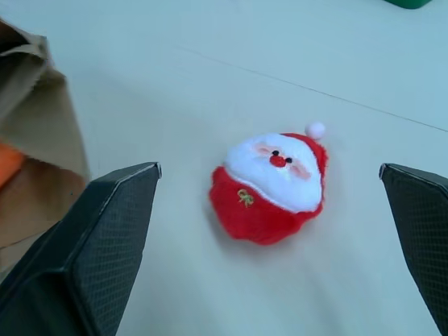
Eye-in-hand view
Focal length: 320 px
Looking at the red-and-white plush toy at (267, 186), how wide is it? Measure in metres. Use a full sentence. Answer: Width-wise, the red-and-white plush toy at (267, 186) comes in at 0.069m.
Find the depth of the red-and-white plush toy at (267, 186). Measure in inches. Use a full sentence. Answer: Measured from the camera, the red-and-white plush toy at (267, 186) is 7.1in away.
